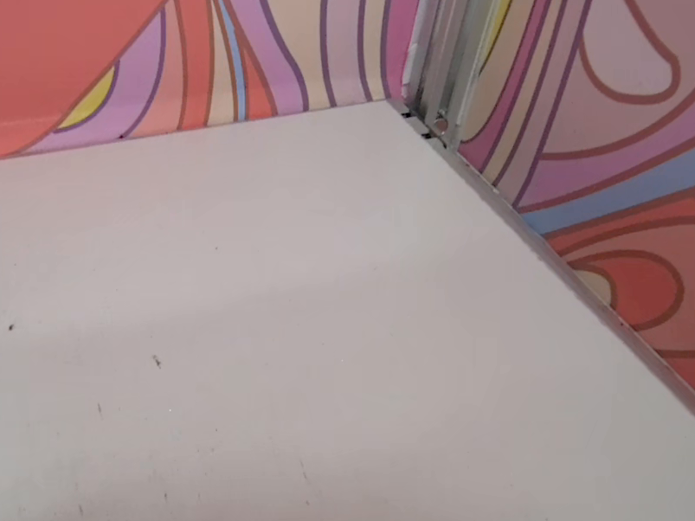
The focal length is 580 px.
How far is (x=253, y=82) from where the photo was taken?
43.4 cm

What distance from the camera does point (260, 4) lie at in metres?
0.41

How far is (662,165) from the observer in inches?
13.67

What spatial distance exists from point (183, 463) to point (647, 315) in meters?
0.27

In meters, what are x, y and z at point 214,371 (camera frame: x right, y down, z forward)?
(-0.058, 0.045, 0.242)

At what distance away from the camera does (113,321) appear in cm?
25.4

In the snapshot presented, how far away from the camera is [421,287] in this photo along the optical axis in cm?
30.3

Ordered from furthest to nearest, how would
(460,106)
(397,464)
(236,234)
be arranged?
(460,106) → (236,234) → (397,464)

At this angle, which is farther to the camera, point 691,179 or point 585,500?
point 691,179

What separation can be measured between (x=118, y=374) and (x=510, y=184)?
31.4 centimetres

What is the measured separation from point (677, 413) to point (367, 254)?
14.7 centimetres

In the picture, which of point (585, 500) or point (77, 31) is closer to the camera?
point (585, 500)

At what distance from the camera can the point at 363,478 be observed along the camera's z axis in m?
0.22

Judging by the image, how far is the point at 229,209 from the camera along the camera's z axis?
330 millimetres

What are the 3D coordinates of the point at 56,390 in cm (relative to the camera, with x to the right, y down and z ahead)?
(-12.1, 5.0, 21.9)

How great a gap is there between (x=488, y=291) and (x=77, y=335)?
198mm

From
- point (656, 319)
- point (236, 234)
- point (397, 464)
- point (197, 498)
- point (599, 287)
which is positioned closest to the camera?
point (197, 498)

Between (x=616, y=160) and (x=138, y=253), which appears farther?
(x=616, y=160)

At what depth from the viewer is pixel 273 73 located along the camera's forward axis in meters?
0.44

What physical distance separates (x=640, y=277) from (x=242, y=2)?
285mm

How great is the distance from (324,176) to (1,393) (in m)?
0.22

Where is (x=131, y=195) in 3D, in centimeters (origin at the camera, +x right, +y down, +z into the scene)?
(-12.7, -3.6, 32.8)

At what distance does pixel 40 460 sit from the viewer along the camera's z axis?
0.20 meters
